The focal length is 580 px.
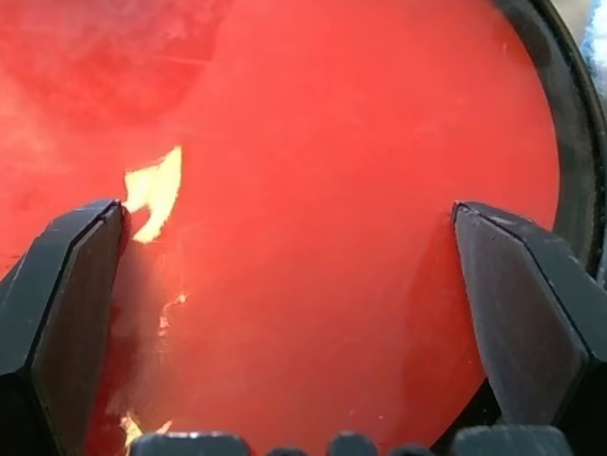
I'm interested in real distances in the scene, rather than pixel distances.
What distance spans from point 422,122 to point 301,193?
0.033 meters

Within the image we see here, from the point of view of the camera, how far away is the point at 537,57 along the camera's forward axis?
140 millimetres

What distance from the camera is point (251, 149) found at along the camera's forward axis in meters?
0.124

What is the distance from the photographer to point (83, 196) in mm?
117

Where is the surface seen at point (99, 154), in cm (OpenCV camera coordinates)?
(-4.4, -1.6, 11.9)

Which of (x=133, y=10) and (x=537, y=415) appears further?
(x=133, y=10)

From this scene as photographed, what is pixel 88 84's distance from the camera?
0.123 meters

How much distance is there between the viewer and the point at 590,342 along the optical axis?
0.266ft

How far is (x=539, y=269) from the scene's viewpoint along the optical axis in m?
0.094

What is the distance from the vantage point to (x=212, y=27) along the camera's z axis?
0.430 ft

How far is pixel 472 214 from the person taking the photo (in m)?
0.115

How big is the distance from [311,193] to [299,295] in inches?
0.86

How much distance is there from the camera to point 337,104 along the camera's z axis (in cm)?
13.0

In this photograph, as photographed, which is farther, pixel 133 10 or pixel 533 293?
pixel 133 10

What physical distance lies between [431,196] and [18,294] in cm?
8.4

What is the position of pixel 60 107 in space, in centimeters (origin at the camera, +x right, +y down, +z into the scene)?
(-5.4, -2.7, 12.0)

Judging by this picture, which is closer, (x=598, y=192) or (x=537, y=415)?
(x=537, y=415)

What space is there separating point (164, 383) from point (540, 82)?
0.108 m

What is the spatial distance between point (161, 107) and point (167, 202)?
0.072 feet

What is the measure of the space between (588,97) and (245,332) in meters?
0.096

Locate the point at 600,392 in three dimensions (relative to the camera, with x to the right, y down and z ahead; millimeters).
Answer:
(39, 22, 81)
